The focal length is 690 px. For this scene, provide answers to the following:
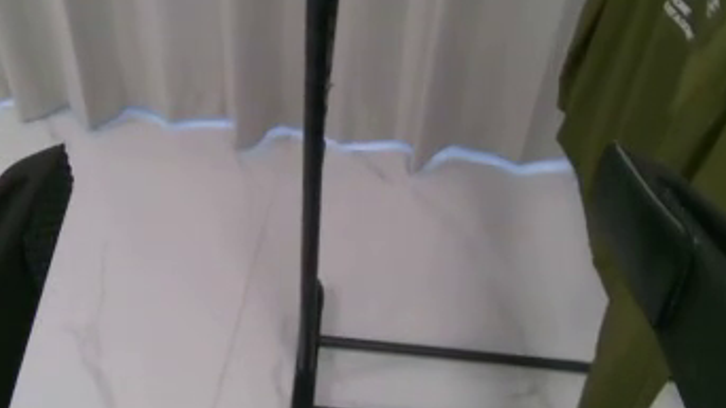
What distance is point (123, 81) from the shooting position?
167.8 cm

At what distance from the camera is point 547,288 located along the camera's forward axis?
1.46 m

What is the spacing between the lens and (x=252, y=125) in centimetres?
165.8

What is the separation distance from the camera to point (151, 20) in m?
1.53

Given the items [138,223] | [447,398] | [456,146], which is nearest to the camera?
[447,398]

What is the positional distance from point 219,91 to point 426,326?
0.76 m

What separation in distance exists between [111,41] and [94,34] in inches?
1.82

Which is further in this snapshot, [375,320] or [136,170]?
[136,170]

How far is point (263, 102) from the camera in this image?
164.2 centimetres

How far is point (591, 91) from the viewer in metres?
0.92

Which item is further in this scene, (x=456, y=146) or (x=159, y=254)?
(x=456, y=146)

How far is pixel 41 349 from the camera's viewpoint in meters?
1.21

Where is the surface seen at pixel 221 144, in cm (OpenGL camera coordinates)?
(-35.7, 14.7, -169.1)

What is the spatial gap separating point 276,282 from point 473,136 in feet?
2.08

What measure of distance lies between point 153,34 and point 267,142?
38.4 cm

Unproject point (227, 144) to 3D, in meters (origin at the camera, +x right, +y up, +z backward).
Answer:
(-0.341, 0.147, -1.692)

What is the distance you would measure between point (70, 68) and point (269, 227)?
62.3 centimetres

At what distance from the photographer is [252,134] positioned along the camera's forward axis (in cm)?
167.5

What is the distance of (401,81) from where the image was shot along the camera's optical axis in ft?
5.27

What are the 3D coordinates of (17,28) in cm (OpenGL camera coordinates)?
(-80.4, 41.0, -150.2)

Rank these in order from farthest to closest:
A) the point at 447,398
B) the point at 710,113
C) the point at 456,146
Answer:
the point at 456,146
the point at 447,398
the point at 710,113

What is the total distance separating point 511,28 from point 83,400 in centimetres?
112.6
